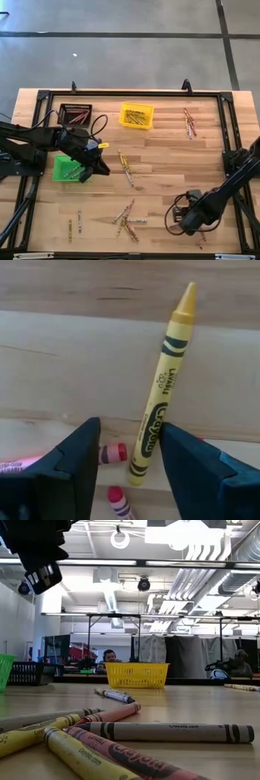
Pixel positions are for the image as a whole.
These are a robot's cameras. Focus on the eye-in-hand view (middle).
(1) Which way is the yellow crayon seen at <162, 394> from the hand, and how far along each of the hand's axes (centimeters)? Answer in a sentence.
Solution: Seen from the gripper's frame, the fingertips reach the yellow crayon seen at <162, 394> by moving 0.8 centimetres right, 2.4 centimetres up and 1.5 centimetres back.
